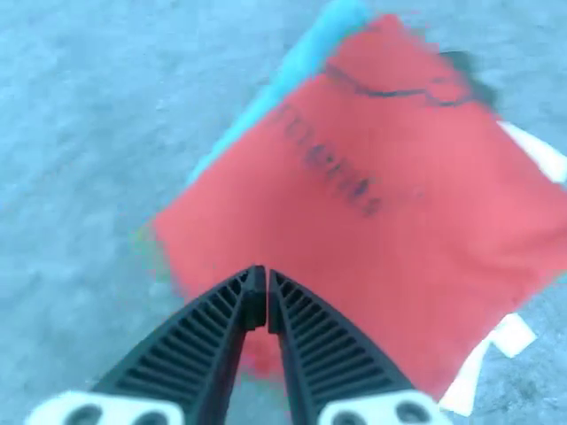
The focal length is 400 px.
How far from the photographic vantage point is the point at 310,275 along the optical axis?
210 millimetres

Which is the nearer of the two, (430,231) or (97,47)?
(430,231)

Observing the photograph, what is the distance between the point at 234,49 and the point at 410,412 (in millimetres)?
258

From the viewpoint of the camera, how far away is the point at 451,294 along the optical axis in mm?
211

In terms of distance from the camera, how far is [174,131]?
10.24 inches

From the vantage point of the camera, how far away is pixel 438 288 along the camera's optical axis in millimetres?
211

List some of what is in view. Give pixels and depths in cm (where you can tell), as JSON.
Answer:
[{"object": "white shirt", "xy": [509, 333], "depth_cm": 25.7}, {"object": "teal shirt", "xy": [311, 52]}, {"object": "red shirt", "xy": [372, 196], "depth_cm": 22.3}]

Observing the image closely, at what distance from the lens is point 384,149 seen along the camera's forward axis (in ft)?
0.76

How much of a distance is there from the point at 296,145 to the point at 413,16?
0.479 ft

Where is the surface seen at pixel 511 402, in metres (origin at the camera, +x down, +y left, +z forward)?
(0.120, -0.138, 0.252)

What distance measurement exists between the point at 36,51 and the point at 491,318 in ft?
1.05

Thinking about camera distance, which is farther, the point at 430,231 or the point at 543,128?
the point at 543,128

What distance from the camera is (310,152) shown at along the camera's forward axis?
22.7cm

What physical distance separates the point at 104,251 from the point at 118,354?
0.200 ft

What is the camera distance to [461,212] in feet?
0.73

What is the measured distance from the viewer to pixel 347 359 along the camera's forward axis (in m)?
0.09

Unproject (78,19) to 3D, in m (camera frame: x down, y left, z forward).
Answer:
(-0.130, 0.143, 0.268)

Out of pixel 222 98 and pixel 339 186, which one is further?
pixel 222 98
